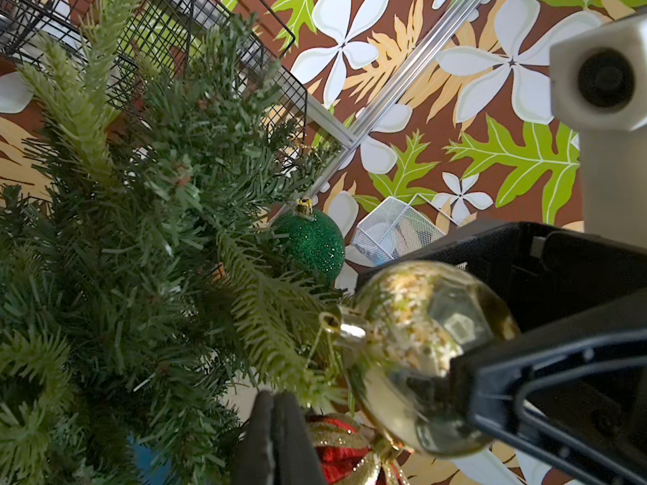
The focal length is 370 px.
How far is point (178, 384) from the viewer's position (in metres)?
0.19

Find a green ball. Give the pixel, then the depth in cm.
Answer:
[311,243], 24.6 cm

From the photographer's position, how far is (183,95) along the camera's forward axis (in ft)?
0.48

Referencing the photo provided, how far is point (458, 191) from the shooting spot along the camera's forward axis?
30.79 inches

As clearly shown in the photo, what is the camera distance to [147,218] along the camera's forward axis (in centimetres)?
12.9

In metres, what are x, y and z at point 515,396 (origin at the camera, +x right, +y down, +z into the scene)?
(0.046, 0.035, 0.104)

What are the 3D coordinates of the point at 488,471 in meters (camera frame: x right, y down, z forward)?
(0.275, 0.364, 0.731)

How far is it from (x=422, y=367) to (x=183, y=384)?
0.425 feet

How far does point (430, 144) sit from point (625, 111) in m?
0.70

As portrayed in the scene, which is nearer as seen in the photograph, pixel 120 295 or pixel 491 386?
pixel 491 386

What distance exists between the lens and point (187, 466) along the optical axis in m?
0.17

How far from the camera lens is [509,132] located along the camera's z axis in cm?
74.9

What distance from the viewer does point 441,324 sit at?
0.389 ft

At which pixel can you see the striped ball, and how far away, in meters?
(361,481), 0.147 meters

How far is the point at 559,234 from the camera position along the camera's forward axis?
0.546 ft

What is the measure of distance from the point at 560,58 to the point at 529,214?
0.64 m

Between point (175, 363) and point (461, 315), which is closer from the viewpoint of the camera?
point (461, 315)

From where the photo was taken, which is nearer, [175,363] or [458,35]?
[175,363]

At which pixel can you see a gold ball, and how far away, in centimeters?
(424, 360), 11.6 centimeters

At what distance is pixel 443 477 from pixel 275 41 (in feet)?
2.54
